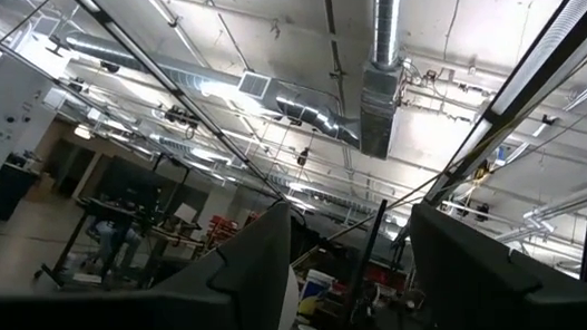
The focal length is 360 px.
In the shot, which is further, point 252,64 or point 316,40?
point 252,64

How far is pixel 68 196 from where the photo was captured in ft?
17.225

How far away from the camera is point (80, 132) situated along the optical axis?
212.29 inches

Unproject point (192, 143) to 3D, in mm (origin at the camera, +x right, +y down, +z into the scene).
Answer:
(-1506, -328, 5511)

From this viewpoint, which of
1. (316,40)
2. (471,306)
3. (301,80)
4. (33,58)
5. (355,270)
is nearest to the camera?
(471,306)

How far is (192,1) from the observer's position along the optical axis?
3.176 meters

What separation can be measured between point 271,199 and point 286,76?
6.866ft

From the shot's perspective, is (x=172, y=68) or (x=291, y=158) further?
(x=291, y=158)

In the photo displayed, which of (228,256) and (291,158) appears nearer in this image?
(228,256)

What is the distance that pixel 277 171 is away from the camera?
5525 millimetres

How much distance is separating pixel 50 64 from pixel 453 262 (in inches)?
237.59

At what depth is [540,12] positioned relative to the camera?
81.18 inches

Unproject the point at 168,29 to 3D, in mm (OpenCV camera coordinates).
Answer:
(-1280, -1397, 3769)

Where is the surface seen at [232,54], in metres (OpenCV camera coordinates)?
(-0.633, -1.157, 3.785)

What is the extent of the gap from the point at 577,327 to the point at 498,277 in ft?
0.057

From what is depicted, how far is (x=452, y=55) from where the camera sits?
105.01 inches

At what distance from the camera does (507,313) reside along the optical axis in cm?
5.9

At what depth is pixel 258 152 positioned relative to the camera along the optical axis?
5.524 metres

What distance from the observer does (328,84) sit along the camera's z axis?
366.9cm

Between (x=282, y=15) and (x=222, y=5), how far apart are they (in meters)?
0.566

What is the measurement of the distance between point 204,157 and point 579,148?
4585 mm

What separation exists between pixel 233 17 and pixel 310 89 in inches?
43.12

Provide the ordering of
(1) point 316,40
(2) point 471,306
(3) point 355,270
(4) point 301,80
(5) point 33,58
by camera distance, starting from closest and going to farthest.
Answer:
(2) point 471,306
(3) point 355,270
(1) point 316,40
(4) point 301,80
(5) point 33,58
